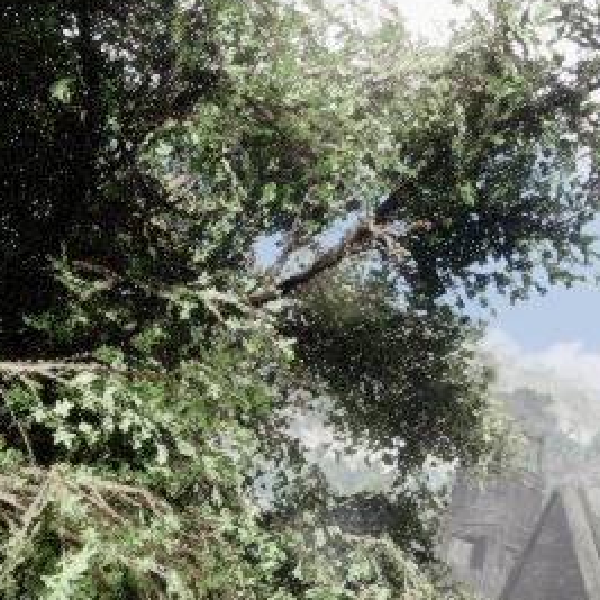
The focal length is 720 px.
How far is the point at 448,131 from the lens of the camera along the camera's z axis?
203 inches

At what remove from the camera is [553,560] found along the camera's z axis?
14.6 m

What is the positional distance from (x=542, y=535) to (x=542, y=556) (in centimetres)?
60

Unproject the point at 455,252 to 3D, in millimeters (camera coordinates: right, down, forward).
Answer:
(1271, -339, 5826)

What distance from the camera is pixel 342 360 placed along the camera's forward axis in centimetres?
663

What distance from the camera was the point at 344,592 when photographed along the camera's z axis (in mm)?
6900

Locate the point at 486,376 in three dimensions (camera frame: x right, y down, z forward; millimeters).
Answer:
(1932, 818, 7208)

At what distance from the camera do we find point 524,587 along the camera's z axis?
16.5 m

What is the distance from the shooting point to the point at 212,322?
4713mm

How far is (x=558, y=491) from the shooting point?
1553 centimetres

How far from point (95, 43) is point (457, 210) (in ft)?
9.59

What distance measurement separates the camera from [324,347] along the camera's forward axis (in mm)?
6510

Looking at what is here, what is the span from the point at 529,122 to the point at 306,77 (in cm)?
304

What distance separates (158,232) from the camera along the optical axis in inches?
174

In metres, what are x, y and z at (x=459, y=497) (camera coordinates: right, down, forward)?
(8.59, 10.66, 36.65)
